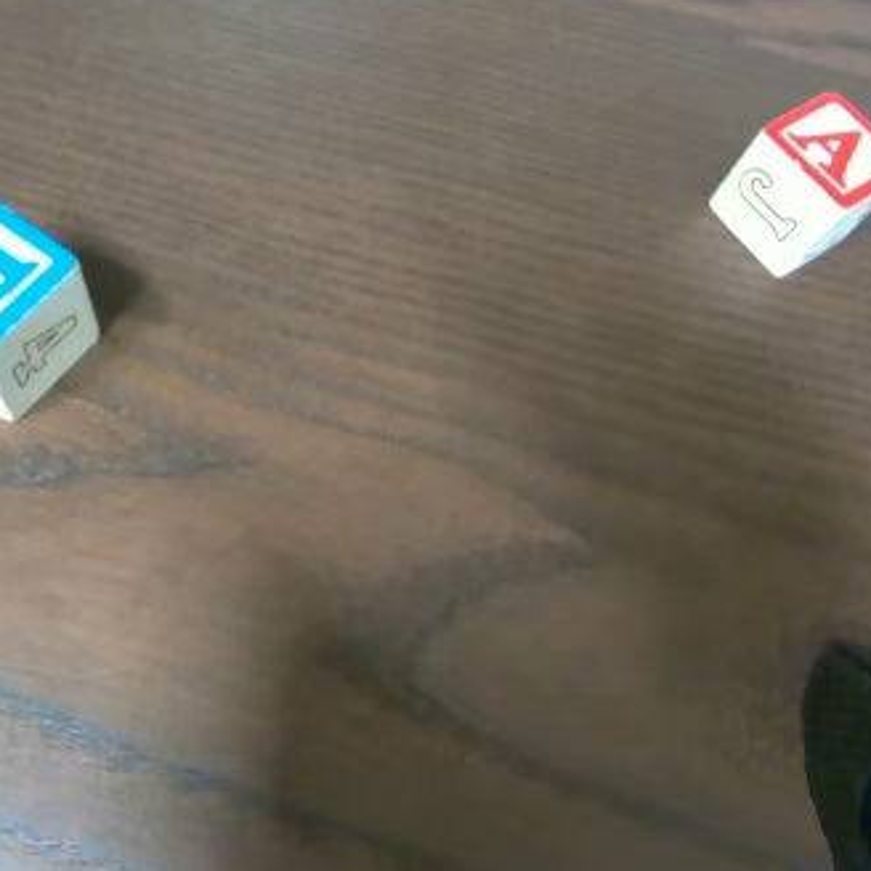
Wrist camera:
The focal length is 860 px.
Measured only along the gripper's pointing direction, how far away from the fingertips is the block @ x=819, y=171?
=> 14.1 centimeters
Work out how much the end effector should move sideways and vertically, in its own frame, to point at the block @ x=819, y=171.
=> 10.7 centimeters right; 3.5 centimeters up
